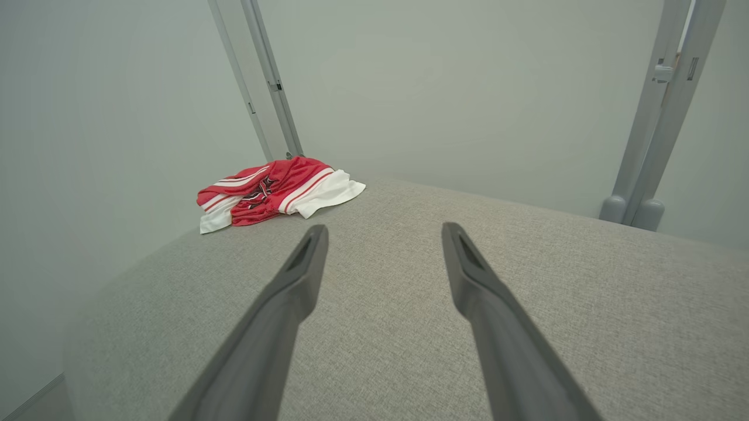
the garment longest visible dimension (centimeters): 24.1
breadth of the garment (centimeters): 8.0
the garment z-depth (centimeters): 44.7
